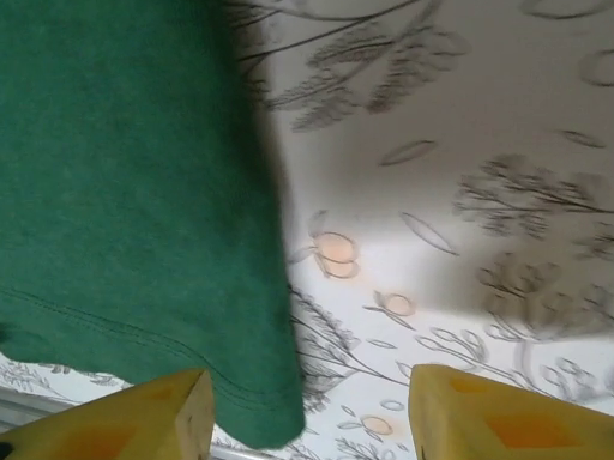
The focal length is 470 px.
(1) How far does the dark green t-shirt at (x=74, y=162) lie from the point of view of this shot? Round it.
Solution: Around 11 cm.
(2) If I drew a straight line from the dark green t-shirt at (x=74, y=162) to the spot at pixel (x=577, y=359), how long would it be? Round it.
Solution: Around 12 cm.
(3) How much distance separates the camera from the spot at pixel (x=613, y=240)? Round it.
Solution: Around 8 cm.
